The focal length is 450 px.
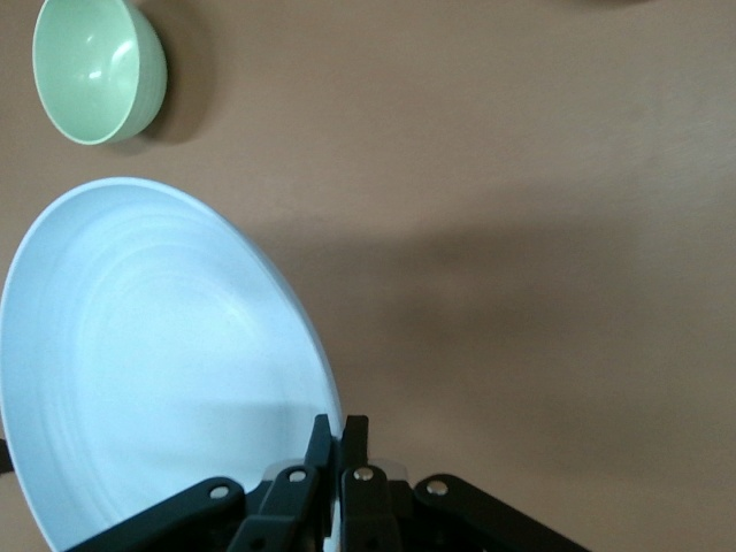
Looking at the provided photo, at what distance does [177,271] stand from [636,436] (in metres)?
0.301

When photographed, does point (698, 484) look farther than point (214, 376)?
Yes

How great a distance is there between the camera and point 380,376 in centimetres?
36.6

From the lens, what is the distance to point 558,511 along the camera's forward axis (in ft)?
1.062

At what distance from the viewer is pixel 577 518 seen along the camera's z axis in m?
0.319

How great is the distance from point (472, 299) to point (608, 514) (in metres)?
0.178

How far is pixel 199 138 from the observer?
403 mm

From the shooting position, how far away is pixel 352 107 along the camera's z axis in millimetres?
340

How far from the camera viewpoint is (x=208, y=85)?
391 millimetres

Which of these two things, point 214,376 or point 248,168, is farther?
point 248,168

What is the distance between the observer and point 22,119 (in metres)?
0.504

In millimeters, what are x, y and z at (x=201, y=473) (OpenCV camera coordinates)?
(-81, 94, 212)

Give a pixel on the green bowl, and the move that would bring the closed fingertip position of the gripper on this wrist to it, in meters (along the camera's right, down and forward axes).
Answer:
(98, 69), offset (-0.244, -0.255, 0.249)

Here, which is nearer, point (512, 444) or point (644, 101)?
point (644, 101)

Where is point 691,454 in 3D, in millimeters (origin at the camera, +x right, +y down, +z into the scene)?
(206, 114, 283)

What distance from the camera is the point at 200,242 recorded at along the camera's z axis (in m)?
0.186

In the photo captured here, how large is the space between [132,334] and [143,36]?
0.272m

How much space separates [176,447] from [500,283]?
0.227 m
